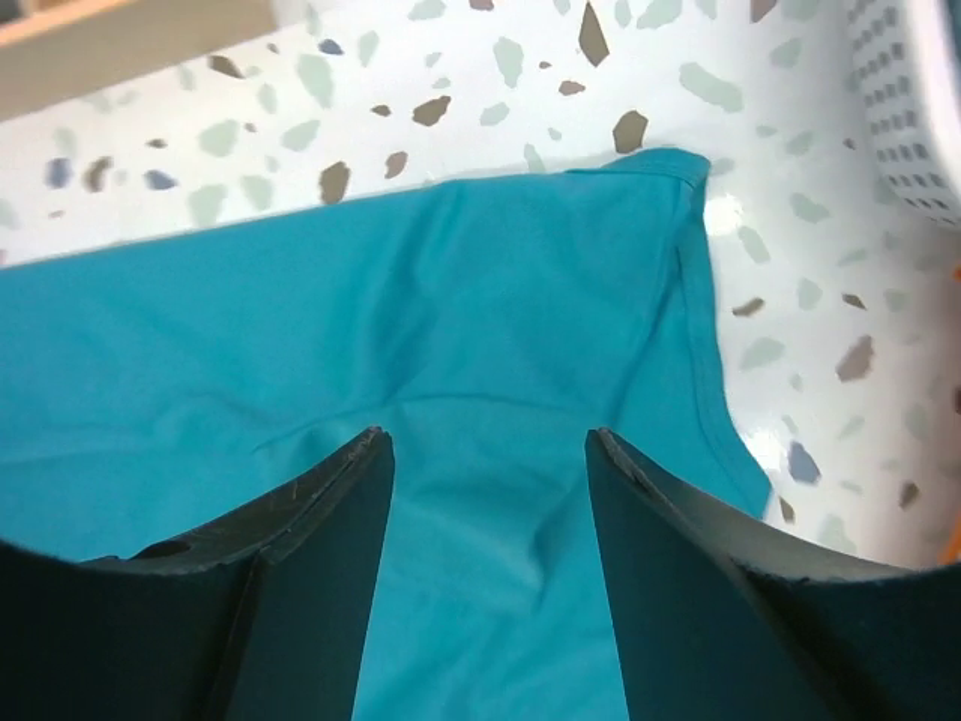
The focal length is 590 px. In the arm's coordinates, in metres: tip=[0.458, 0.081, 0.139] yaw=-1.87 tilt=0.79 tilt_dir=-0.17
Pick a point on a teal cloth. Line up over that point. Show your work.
Teal cloth: pixel (496, 319)
Where the gripper would land: (524, 382)
Gap right in the image ≈ -0.013 m
Gap up in the image ≈ 0.029 m
Image right, in the arm's axes = (cos(yaw), sin(yaw)) = (cos(-1.87), sin(-1.87)) = (-0.295, -0.956)
Image up, in the arm's axes = (-sin(yaw), cos(yaw)) = (0.956, -0.295)
Move = gap right · image right + gap up · image up = -0.013 · (-0.295, -0.956) + 0.029 · (0.956, -0.295) = (0.032, 0.004) m
Target = tip + move = (0.458, 0.081) + (0.032, 0.004) = (0.490, 0.085) m
Distance to move = √(0.032² + 0.004²) = 0.032 m
Lined up before the move (within 0.02 m)? 0.032 ≥ 0.02, so no
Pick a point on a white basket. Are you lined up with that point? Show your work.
White basket: pixel (903, 38)
Where the gripper would land: (524, 382)
Gap right in the image ≈ 0.119 m
Gap up in the image ≈ 0.114 m
Image right, in the arm's axes = (cos(yaw), sin(yaw)) = (cos(-1.87), sin(-1.87)) = (-0.295, -0.956)
Image up, in the arm's axes = (-sin(yaw), cos(yaw)) = (0.956, -0.295)
Move = gap right · image right + gap up · image up = 0.119 · (-0.295, -0.956) + 0.114 · (0.956, -0.295) = (0.074, -0.147) m
Target = tip + move = (0.458, 0.081) + (0.074, -0.147) = (0.532, -0.066) m
Distance to move = √(0.074² + (-0.147)²) = 0.165 m
Lined up (within 0.02 m)? 0.165 ≥ 0.02, so no
